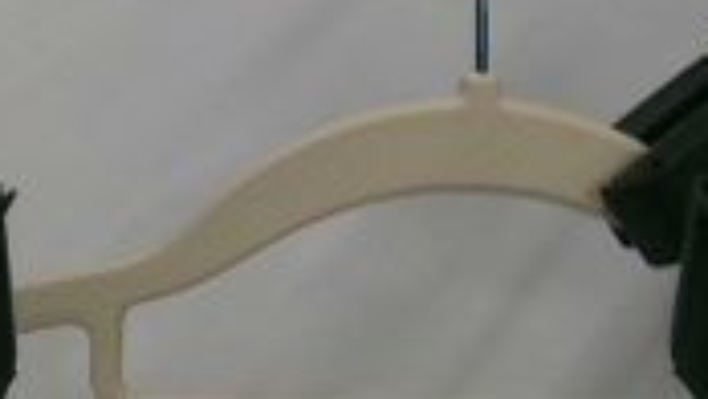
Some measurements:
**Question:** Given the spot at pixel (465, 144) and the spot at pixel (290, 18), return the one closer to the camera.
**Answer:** the spot at pixel (465, 144)

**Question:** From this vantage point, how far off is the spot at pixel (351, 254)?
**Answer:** 10.8 inches

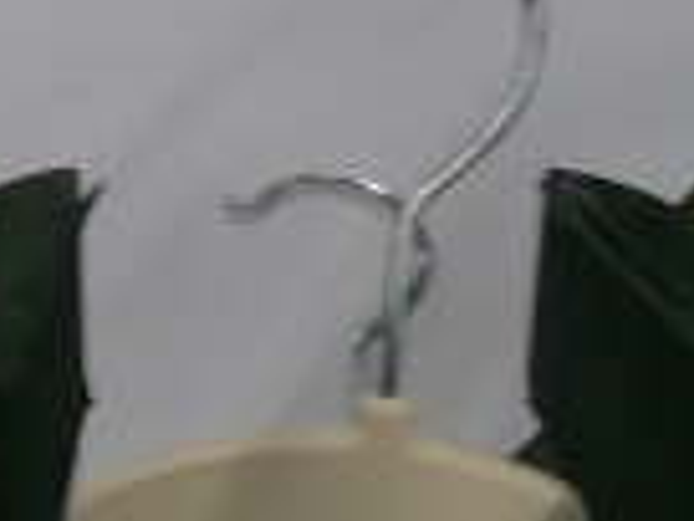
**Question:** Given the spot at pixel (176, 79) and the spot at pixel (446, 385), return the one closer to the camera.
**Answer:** the spot at pixel (446, 385)

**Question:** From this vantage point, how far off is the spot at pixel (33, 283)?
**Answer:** 3.3 inches

